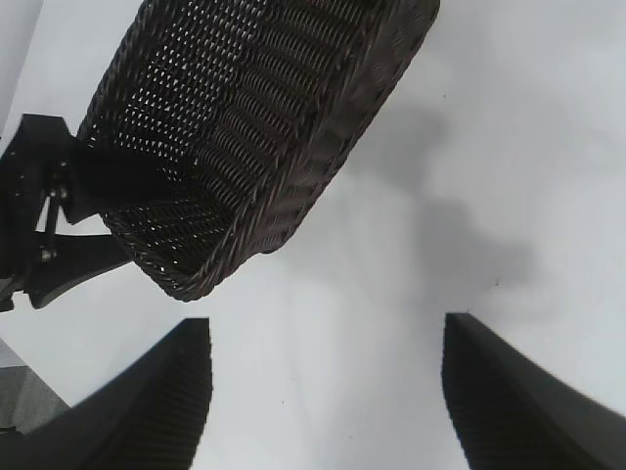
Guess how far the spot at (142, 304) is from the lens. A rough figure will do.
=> 48 centimetres
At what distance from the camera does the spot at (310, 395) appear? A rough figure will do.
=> 36 centimetres
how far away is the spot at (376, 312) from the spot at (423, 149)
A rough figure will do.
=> 12 centimetres
